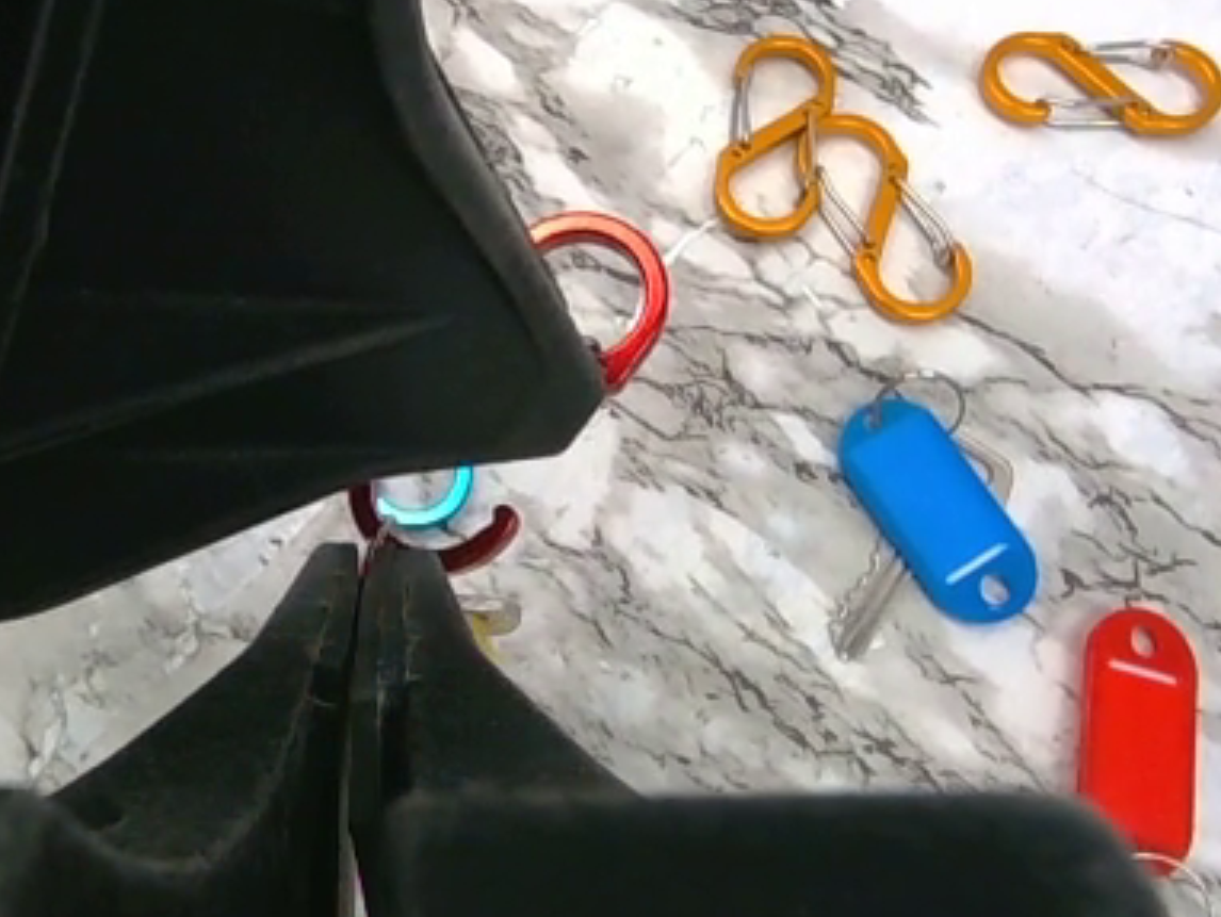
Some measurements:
Operator: Is the x-value of the red-tagged key located at (1136,774) larger than that of the silver key located at (874,599) in the image?
Robot: yes
Operator: If a vertical line is drawn on the image halfway between the red-tagged key located at (1136,774) and the blue-tagged key located at (938,512), is the red-tagged key located at (1136,774) to its right or left?
Robot: right
